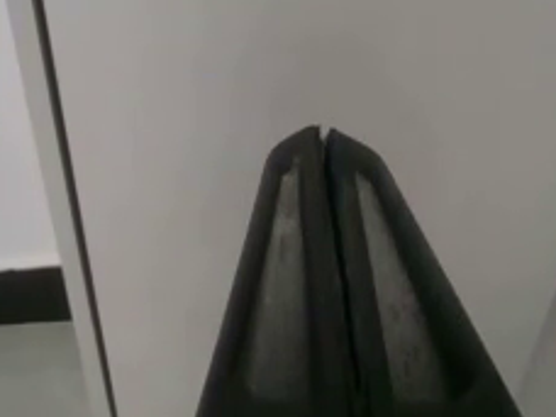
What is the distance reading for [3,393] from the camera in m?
0.735

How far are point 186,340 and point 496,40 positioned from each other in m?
0.207

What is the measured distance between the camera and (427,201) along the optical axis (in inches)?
14.33

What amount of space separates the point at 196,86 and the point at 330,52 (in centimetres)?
5.2

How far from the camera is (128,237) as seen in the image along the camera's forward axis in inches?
13.64

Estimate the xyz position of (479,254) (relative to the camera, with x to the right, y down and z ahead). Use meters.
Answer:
(0.099, 0.023, 0.397)

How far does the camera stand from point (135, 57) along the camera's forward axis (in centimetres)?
28.6

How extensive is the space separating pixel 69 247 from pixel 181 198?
0.053 meters

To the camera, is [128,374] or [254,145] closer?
[254,145]

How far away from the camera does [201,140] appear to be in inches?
12.48

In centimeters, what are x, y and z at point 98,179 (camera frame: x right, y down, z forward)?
(-7.3, -1.2, 32.1)

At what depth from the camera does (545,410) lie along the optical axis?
58.5 centimetres

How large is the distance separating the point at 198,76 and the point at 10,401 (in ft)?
1.751

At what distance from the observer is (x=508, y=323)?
440 millimetres

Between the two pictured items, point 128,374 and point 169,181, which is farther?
point 128,374

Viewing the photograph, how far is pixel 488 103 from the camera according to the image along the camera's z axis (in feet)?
1.086

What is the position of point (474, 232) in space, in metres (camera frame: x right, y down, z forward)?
(0.093, 0.012, 0.385)

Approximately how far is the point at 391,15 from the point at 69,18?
11.6cm

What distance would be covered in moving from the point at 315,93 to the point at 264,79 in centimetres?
2.2

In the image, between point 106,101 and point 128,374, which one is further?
point 128,374

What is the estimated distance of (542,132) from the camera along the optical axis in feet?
1.142
